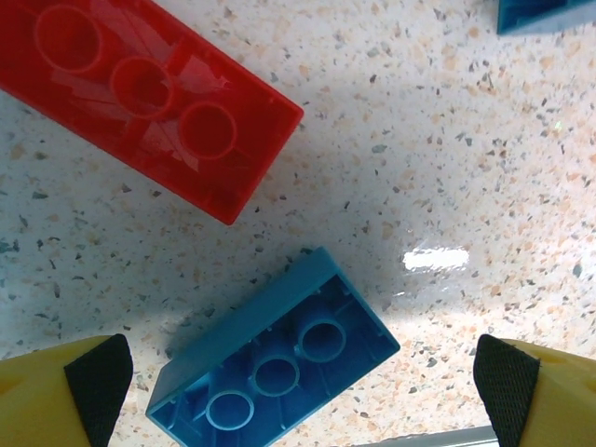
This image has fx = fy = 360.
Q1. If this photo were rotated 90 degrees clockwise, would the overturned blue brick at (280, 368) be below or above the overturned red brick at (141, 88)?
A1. Below

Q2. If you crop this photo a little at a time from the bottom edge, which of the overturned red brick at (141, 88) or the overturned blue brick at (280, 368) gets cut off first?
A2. The overturned blue brick

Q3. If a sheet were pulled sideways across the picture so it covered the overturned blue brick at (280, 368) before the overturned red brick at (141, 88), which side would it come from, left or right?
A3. Right

